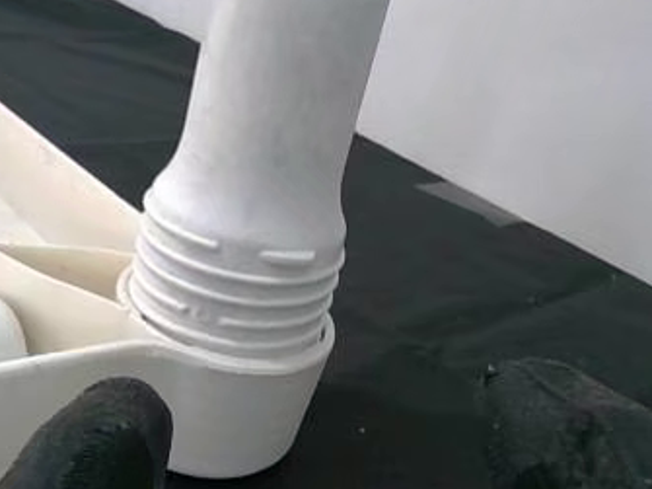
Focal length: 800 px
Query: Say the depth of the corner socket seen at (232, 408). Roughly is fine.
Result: 23 cm
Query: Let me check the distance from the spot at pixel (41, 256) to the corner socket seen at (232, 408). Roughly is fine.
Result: 8 cm
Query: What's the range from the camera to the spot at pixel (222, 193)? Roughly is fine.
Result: 22 cm
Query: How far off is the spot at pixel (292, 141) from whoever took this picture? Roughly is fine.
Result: 22 cm
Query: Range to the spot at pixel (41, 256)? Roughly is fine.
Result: 25 cm
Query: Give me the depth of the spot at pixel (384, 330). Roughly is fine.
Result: 36 cm
